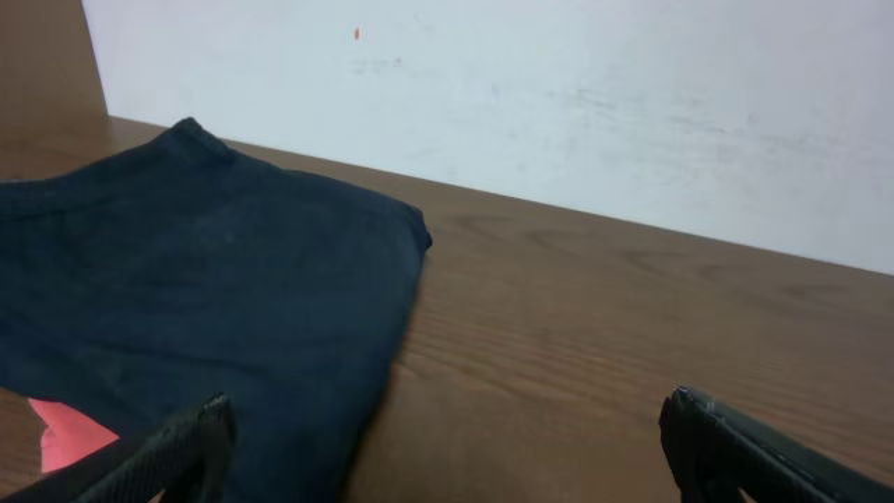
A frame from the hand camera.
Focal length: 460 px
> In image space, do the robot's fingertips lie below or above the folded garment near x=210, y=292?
below
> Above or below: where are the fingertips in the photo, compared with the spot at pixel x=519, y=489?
above
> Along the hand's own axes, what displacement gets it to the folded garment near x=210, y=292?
left: 5.4 inches; down: 2.4 inches; forward: 5.9 inches
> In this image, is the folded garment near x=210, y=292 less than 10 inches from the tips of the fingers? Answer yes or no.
yes
